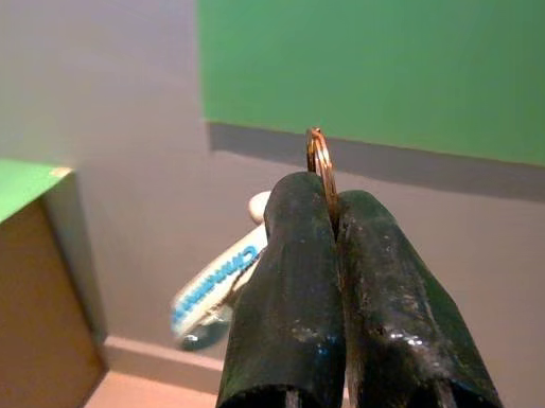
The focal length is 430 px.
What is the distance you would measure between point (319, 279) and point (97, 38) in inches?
23.14

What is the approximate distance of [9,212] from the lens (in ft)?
1.953

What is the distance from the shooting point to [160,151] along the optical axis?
0.619 metres

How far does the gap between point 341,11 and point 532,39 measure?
0.202 metres

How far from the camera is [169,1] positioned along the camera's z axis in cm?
49.5

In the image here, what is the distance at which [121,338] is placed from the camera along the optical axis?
0.901m

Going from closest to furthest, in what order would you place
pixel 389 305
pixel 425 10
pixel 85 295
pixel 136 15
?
pixel 389 305
pixel 425 10
pixel 136 15
pixel 85 295

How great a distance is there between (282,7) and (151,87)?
21.3 cm

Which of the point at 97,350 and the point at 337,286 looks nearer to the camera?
the point at 337,286

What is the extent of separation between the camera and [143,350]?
0.889 metres

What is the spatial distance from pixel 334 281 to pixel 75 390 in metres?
1.002

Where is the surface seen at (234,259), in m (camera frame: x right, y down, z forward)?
(-0.008, 0.012, 0.095)

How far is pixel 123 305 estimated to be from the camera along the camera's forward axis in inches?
33.23

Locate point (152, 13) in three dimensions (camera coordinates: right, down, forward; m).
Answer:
(-0.146, -0.233, 0.508)

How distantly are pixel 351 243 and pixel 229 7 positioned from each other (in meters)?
0.466

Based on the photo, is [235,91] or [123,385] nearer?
[235,91]

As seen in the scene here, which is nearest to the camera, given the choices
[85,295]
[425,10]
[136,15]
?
[425,10]

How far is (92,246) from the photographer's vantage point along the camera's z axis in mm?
784

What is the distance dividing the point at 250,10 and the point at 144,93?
19.6 centimetres

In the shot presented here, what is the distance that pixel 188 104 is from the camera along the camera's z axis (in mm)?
563

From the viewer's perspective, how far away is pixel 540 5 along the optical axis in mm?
397

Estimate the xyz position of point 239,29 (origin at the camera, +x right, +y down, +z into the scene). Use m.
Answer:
(-0.038, -0.203, 0.482)
